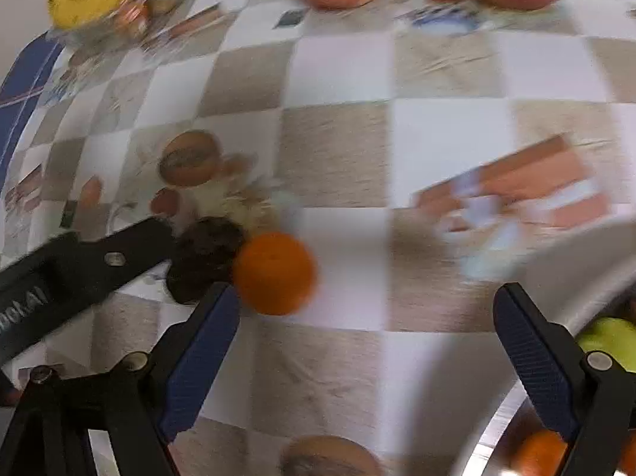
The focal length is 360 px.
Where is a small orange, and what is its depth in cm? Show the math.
Position in the image: (275, 269)
Endpoints: (240, 248), (308, 298)
Size in pixels = √((308 - 240)² + (298 - 248)²) = 84 px
Physical size ≈ 3.8 cm
Distance = focal length · physical size / size in pixels = 360 · 3.8 / 84 = 16.3 cm
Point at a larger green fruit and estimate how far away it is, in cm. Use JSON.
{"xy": [613, 336], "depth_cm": 11.3}
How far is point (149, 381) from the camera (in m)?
0.065
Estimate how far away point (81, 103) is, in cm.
27.5
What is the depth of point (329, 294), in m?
0.172
